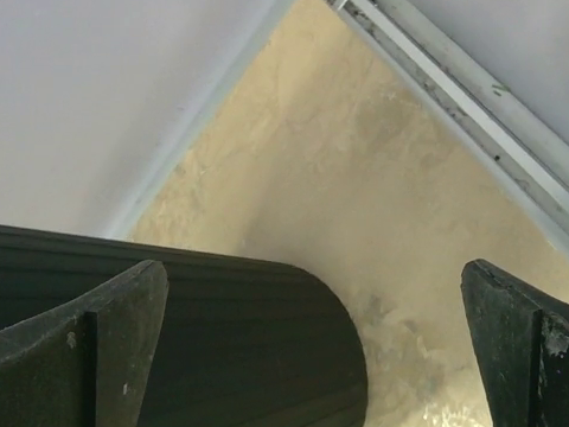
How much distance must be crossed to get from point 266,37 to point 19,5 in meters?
0.20

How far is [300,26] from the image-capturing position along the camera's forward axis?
448 millimetres

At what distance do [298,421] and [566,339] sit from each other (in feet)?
0.80

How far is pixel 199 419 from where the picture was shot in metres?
0.25

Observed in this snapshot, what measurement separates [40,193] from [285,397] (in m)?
0.36

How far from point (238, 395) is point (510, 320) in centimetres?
18.8

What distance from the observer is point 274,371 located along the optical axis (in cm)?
29.6

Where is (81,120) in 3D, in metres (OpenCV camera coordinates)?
(-0.188, -0.087, 0.489)

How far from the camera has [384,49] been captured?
39.3 centimetres

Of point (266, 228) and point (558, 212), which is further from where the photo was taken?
point (266, 228)

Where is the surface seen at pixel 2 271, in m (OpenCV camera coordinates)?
(-0.109, 0.022, 0.206)

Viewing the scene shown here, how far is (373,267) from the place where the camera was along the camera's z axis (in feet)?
1.24

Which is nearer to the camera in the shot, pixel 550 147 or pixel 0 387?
pixel 0 387

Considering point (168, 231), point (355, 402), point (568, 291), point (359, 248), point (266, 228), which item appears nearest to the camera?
point (568, 291)

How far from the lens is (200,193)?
0.52 metres

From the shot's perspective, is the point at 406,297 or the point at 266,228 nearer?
the point at 406,297

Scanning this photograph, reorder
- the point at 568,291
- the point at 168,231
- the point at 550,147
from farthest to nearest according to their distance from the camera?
the point at 168,231 > the point at 550,147 > the point at 568,291

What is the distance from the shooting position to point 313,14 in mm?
439

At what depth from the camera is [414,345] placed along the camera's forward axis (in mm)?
352

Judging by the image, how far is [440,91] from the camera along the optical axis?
1.185 feet

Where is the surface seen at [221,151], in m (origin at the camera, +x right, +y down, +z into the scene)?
(-0.060, -0.060, 0.501)

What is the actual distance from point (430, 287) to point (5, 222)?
425mm

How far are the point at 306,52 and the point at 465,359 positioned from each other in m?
0.28
